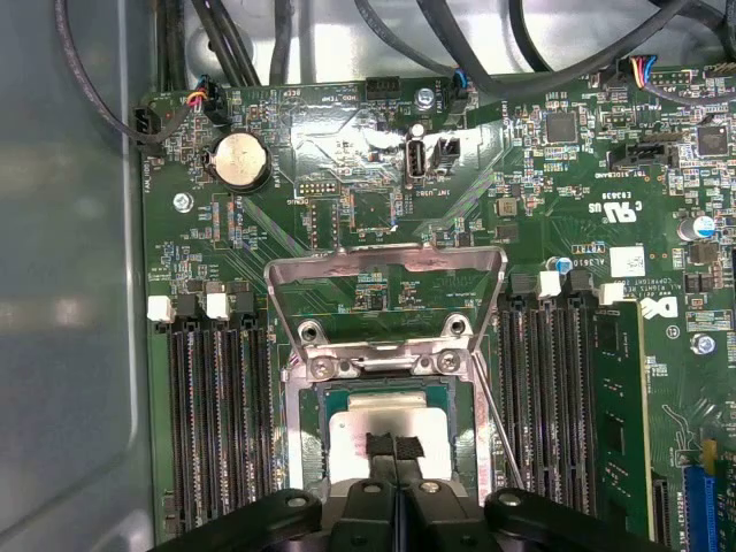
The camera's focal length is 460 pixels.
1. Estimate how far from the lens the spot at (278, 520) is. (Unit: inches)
3.8
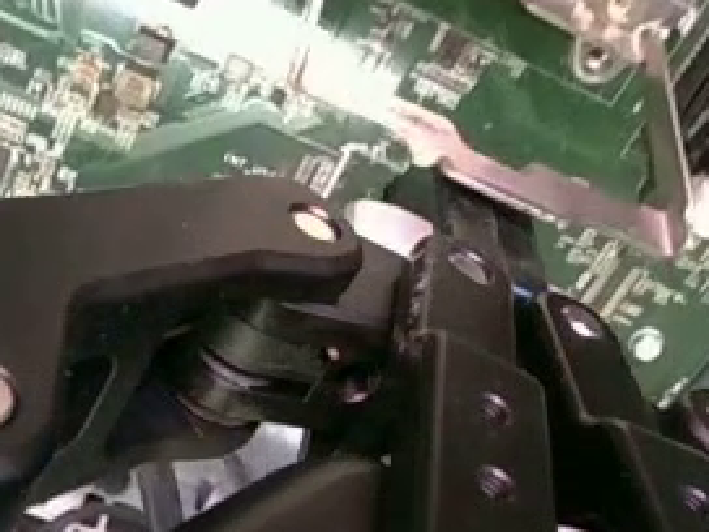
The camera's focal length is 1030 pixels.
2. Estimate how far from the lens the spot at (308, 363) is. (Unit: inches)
4.5
